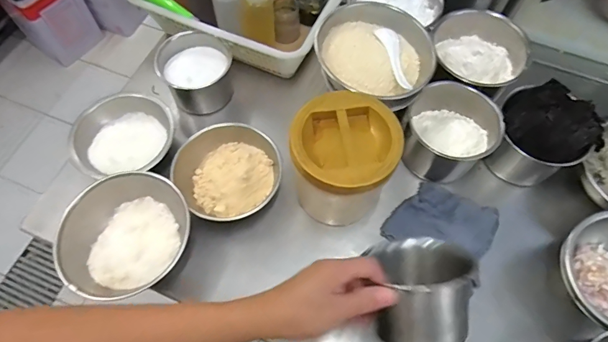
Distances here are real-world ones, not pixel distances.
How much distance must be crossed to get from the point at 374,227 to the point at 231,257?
22.5 cm

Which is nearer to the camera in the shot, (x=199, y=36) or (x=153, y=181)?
(x=153, y=181)

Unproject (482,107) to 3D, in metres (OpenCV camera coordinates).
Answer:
(0.286, -0.101, 0.643)

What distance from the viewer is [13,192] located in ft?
5.032

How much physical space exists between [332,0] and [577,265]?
0.547 m

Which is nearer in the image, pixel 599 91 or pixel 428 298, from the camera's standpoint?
pixel 428 298

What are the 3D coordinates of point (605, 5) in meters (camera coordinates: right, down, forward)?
(0.554, -0.304, 0.740)

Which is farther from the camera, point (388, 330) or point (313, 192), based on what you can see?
point (313, 192)

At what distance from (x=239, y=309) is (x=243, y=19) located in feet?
1.602

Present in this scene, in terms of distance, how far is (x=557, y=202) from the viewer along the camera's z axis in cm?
66.8

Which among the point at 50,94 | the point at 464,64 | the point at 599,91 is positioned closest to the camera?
the point at 464,64

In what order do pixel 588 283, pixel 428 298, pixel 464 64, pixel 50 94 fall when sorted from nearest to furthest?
pixel 428 298
pixel 588 283
pixel 464 64
pixel 50 94

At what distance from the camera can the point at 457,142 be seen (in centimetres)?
59.7

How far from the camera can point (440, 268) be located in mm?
449

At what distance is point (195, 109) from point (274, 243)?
0.881 feet

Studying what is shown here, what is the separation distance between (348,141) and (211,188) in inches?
9.04

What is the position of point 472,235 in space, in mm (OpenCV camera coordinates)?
(245, 95, 585)

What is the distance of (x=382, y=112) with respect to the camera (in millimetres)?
521

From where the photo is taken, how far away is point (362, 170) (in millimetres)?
480

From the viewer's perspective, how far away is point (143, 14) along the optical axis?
1.861 metres

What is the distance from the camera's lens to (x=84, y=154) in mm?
609

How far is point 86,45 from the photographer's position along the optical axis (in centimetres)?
178.8

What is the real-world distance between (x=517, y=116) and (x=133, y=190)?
0.565 m
